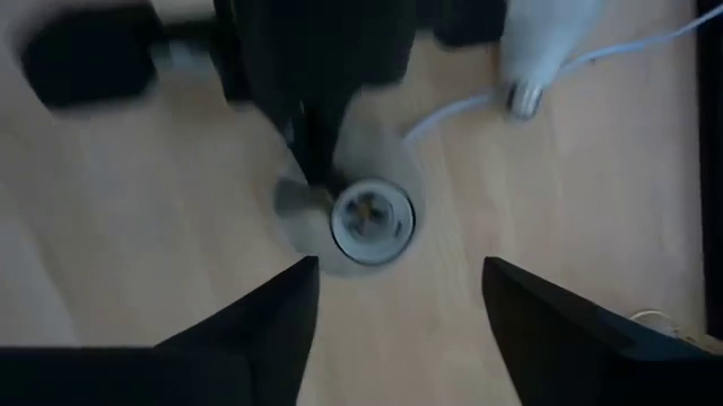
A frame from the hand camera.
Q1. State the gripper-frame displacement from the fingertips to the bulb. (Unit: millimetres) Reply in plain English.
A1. The fingertips need to go 96 millimetres right, 80 millimetres up and 139 millimetres forward.

